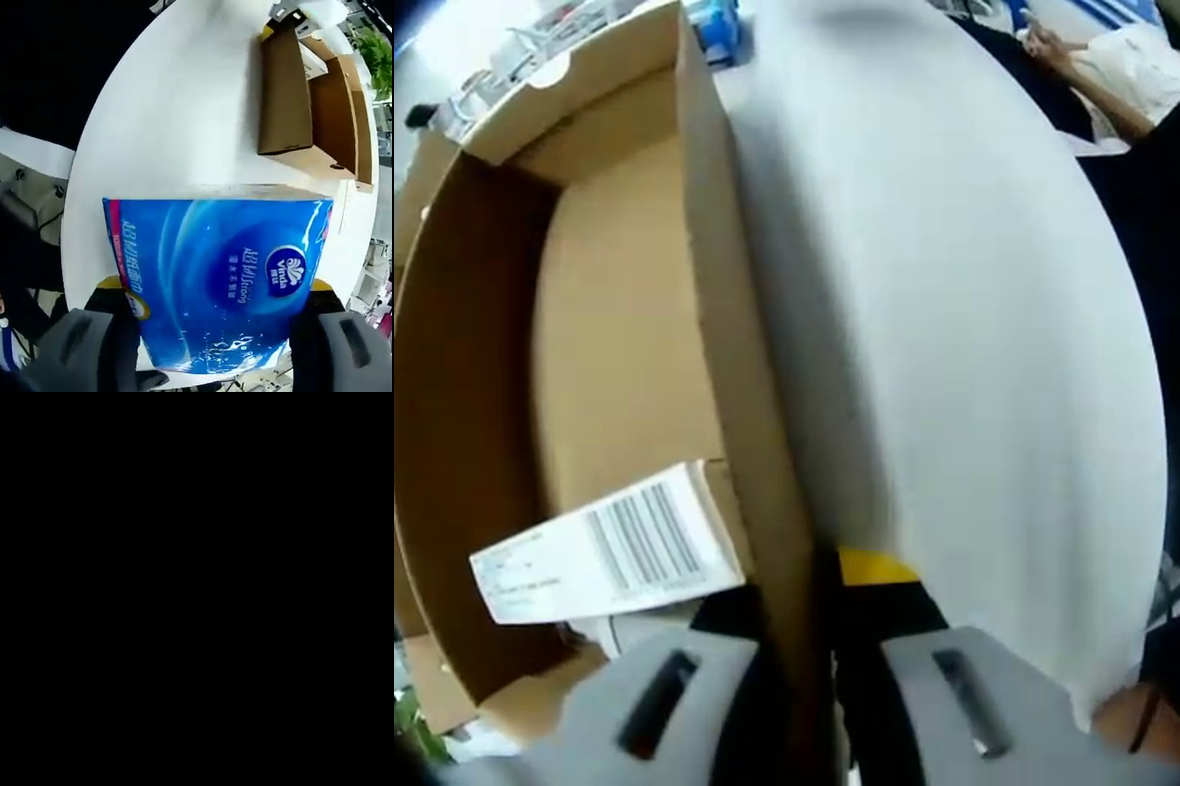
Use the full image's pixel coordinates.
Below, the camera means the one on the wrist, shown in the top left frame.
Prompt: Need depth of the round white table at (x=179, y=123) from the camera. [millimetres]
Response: about 184 millimetres

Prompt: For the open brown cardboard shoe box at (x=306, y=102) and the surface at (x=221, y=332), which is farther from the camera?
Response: the open brown cardboard shoe box at (x=306, y=102)

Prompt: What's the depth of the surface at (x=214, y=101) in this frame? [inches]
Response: about 7.7 inches

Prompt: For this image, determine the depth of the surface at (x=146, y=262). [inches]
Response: about 2.3 inches

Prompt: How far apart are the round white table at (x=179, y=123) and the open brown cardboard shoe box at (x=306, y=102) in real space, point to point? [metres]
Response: about 0.148 metres

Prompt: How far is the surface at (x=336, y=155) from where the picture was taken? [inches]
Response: about 9.0 inches

